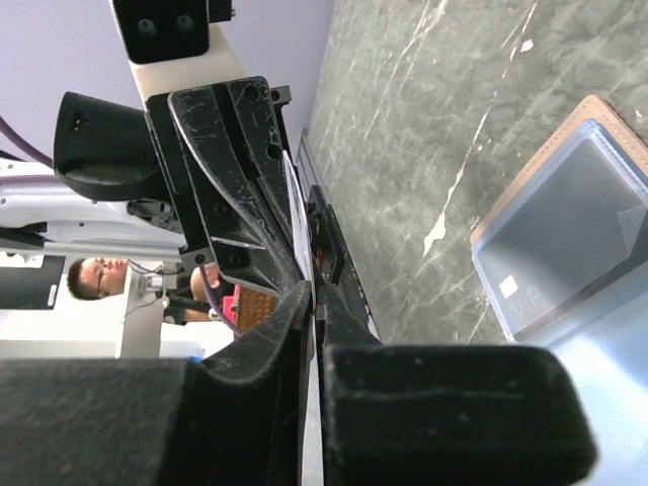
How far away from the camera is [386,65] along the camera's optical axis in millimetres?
410

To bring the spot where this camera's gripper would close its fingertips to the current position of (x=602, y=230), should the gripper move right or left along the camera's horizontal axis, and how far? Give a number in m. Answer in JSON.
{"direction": "right", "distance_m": 0.108}

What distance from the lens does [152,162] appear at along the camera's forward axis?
0.247m

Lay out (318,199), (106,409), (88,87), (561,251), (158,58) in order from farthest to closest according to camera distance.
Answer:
(88,87)
(318,199)
(158,58)
(561,251)
(106,409)

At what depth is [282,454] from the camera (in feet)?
0.214

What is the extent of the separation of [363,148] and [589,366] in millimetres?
340

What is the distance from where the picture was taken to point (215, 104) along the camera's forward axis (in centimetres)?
19.5

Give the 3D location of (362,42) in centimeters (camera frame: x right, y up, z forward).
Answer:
(3.9, 24.4, 48.7)

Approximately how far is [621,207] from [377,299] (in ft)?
0.837

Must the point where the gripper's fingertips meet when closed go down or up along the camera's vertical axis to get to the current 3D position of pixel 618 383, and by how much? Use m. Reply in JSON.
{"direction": "down", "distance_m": 0.035}

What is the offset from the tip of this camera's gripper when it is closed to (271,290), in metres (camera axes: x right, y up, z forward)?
(-0.027, -0.008, 0.049)

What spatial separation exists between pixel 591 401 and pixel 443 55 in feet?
0.825

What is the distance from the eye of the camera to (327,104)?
632 mm

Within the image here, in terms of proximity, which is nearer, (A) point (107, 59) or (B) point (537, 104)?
(B) point (537, 104)

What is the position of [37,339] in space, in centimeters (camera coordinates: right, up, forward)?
(-143.4, -48.6, 192.2)

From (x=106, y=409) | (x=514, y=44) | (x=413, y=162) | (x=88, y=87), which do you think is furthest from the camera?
(x=88, y=87)

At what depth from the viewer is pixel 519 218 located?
194 mm

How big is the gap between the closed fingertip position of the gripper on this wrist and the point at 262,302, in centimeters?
75.8

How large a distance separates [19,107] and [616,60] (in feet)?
2.649

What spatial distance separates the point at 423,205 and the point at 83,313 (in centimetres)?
217.7

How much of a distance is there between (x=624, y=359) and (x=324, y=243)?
405mm

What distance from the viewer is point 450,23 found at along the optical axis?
296 mm

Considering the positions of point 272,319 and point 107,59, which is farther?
point 107,59

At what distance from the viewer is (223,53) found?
0.699 ft

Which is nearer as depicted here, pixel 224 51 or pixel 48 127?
pixel 224 51

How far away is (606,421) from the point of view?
14.7 cm

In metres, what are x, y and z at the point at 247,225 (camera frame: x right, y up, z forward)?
(-0.043, 0.008, 0.202)
